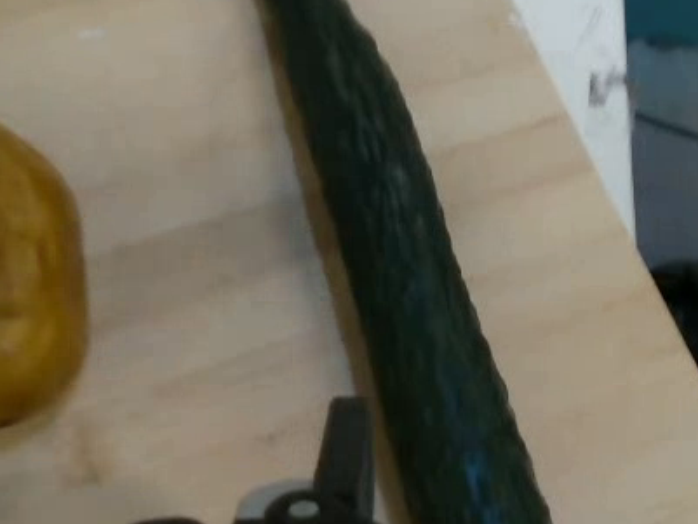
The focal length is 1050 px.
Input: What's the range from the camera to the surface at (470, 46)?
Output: 39.1 centimeters
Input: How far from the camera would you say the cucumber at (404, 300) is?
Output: 31.7 centimeters
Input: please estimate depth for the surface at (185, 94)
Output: 37.5 centimeters
